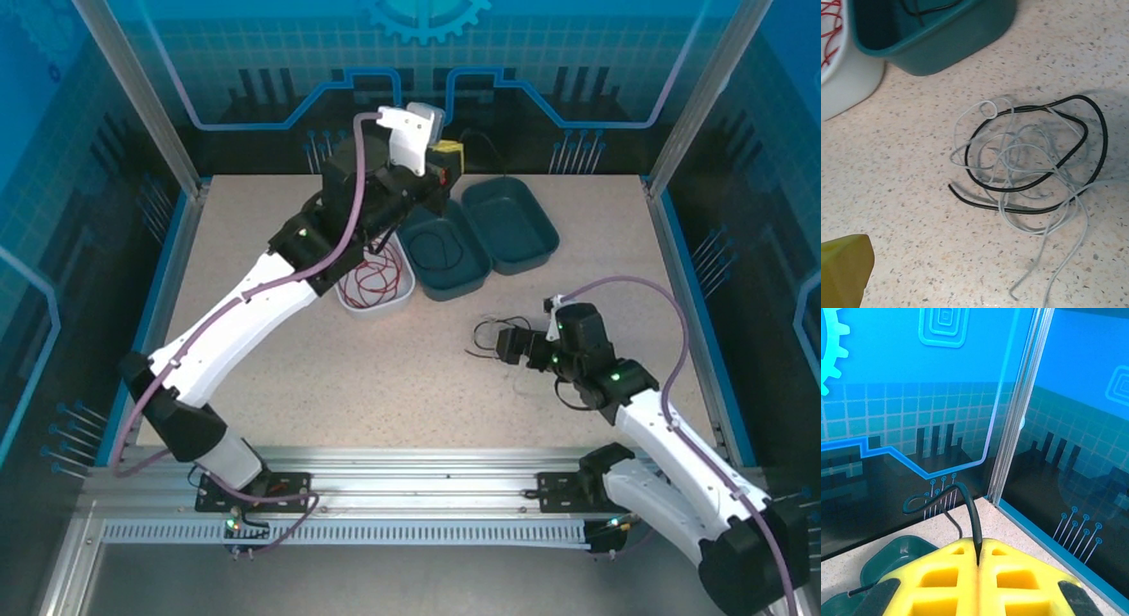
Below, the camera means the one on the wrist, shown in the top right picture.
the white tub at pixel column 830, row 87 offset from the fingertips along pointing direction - 20.3 centimeters
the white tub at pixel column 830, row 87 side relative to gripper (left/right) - left
